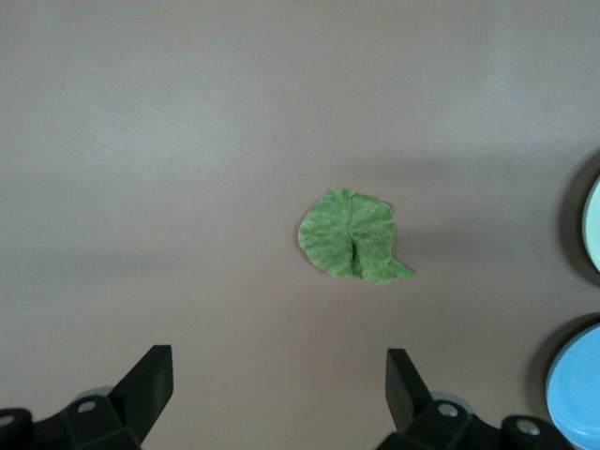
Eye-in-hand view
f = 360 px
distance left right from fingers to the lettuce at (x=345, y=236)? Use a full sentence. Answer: Centering the tool tip on the lettuce at (x=345, y=236) calls for a sideways translation of 0.061 m to the right.
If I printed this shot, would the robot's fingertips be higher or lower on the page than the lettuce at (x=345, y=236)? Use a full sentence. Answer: In the shot, the robot's fingertips appear lower than the lettuce at (x=345, y=236).
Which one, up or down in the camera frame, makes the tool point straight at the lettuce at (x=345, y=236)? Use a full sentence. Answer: For the jaws to point directly at the lettuce at (x=345, y=236), the camera frame direction is up.
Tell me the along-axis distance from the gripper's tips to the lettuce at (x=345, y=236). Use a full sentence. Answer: For the fingertips to be even with the lettuce at (x=345, y=236), the arm must advance 0.277 m.
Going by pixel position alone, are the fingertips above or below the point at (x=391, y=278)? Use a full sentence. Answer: In the picture, the fingertips are below the point at (x=391, y=278).
